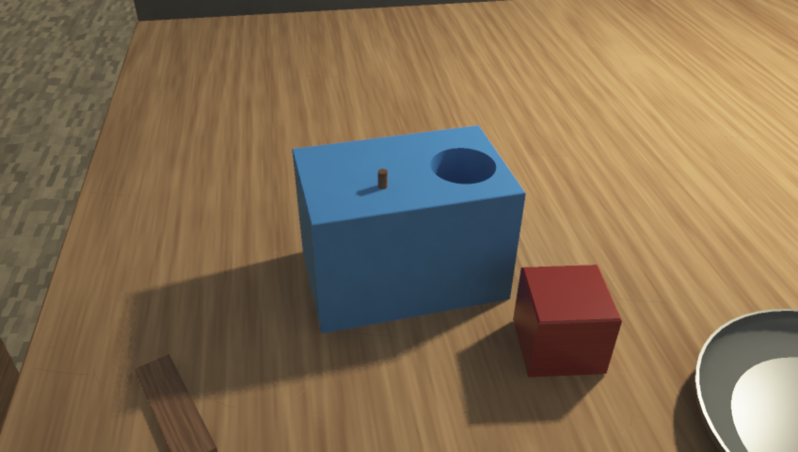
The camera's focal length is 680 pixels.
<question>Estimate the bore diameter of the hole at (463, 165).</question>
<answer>3.7 centimetres</answer>
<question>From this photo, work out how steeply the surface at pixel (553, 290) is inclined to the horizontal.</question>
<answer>0 deg</answer>
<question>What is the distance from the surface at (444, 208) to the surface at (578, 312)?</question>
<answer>8.5 centimetres</answer>
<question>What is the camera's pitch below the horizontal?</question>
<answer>38 deg</answer>
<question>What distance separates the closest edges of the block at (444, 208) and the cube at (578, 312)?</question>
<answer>1.7 centimetres</answer>
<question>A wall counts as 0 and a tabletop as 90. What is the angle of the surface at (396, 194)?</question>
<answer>90 deg</answer>
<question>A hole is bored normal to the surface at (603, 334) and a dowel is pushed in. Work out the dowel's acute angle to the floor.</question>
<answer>0 deg</answer>
